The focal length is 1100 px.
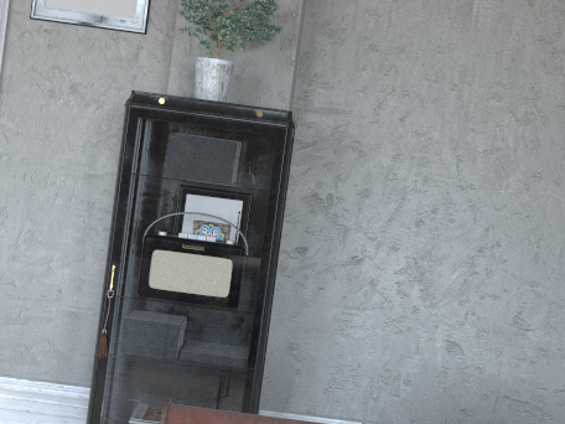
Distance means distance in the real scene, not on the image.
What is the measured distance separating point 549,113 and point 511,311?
2.64 feet

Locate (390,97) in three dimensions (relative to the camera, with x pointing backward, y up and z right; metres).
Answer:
(-4.31, 0.45, 0.43)

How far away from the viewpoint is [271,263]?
3.76 meters

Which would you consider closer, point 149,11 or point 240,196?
point 240,196

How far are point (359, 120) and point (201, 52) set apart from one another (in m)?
0.68

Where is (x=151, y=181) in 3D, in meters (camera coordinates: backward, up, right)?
(-3.74, 0.10, -0.44)

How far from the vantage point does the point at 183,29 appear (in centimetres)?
412

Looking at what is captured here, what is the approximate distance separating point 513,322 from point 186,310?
54.3 inches

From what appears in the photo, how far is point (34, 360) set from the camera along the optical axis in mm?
4441

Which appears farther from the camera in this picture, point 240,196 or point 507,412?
point 507,412

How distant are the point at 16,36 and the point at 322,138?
127cm

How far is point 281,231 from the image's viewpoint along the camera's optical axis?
4.03 metres

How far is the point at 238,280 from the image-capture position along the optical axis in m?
3.76

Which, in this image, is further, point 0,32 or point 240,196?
point 0,32

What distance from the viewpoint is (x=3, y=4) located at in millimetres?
4322

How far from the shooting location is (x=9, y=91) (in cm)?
436

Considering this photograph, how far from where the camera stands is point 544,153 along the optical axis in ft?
14.1

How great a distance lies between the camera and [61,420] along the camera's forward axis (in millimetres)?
4442

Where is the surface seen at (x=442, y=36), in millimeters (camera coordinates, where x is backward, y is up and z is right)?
(-4281, 692, 633)

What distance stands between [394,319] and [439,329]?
183mm

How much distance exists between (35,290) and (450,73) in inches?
73.0
